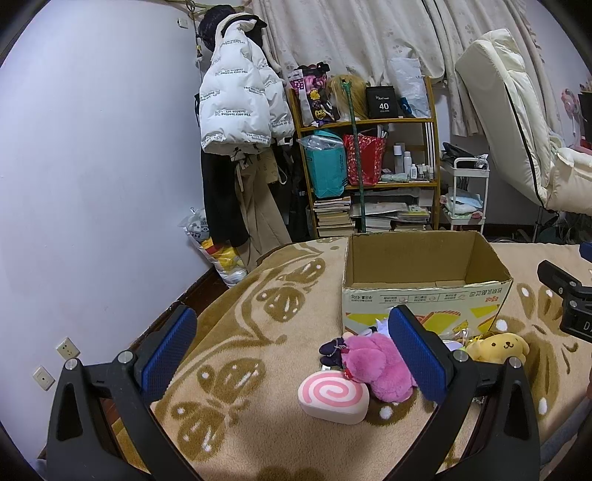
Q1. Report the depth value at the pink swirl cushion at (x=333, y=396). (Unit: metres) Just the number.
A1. 0.199

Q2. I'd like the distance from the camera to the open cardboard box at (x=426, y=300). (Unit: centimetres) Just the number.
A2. 23.6

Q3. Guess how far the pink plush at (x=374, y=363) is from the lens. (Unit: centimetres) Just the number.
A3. 19.8

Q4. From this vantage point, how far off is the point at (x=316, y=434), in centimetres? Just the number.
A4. 19.7

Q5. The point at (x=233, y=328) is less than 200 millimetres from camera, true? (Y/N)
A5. N

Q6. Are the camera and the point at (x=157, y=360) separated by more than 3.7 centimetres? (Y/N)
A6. Y

